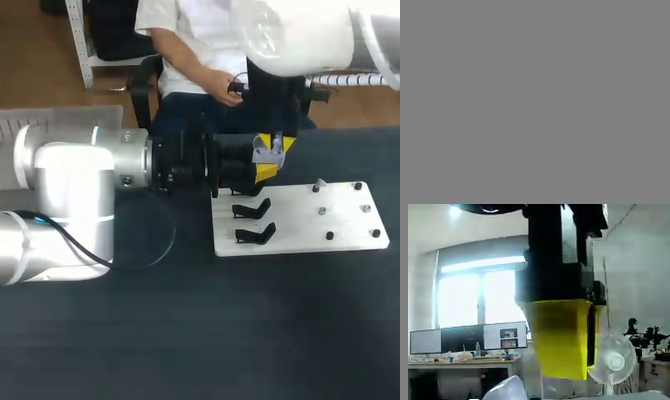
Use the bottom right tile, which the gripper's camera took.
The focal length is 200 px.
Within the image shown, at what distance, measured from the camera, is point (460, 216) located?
2.435 metres

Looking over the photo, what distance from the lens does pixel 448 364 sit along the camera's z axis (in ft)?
6.704

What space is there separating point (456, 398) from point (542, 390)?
137.5 cm

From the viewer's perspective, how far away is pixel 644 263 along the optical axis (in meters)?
2.814

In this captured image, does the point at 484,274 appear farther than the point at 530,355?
Yes

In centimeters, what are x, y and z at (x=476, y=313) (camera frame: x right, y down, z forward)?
(-96.4, 14.9, 304.0)

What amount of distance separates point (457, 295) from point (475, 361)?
54.62 inches

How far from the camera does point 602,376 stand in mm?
1108

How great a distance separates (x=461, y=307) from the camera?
3.076 m

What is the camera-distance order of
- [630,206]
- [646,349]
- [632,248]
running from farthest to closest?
[632,248] → [630,206] → [646,349]

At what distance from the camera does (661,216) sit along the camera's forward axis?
255.3 cm

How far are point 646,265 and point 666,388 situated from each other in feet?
7.019

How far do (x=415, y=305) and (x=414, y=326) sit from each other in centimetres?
34.7

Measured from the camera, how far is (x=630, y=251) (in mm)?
2861

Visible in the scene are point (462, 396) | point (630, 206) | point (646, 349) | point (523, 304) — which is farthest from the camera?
point (462, 396)

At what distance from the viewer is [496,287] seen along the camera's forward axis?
308.7cm

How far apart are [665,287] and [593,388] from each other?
1.903m

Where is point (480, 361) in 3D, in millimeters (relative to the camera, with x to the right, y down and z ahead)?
(-662, 630, 2125)

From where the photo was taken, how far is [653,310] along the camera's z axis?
2.699 m

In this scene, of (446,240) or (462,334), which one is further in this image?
(446,240)

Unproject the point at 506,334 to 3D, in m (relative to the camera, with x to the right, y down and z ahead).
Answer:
(-0.421, 0.411, 2.556)

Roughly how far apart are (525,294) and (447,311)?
3355mm
